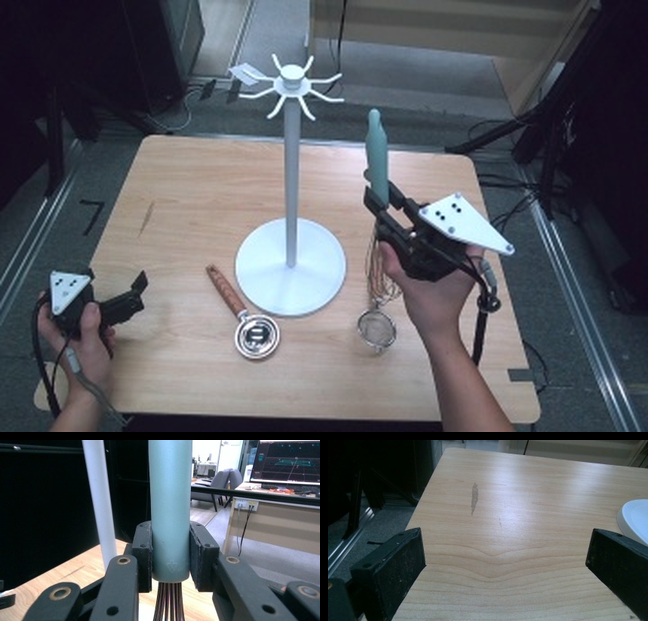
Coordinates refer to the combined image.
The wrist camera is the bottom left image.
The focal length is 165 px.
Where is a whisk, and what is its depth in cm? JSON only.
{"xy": [171, 515], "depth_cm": 8.6}
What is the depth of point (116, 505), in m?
1.563
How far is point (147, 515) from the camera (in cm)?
152.2
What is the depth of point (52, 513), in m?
1.124
